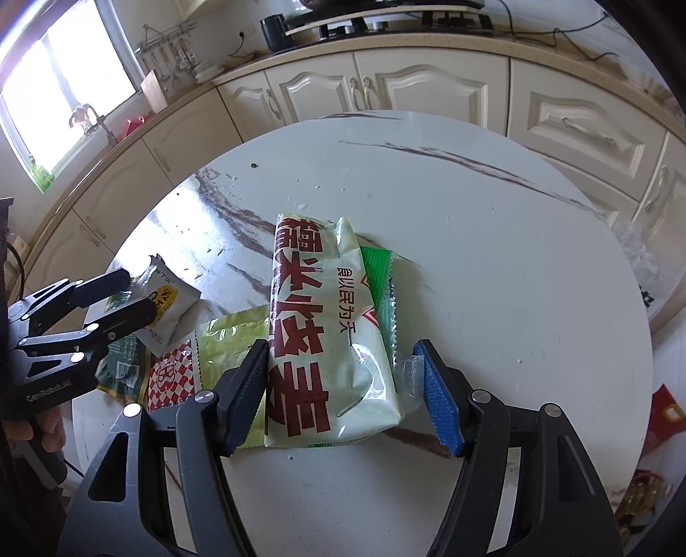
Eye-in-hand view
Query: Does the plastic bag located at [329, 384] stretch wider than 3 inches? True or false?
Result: False
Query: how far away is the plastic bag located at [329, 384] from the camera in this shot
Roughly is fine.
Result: 10 centimetres
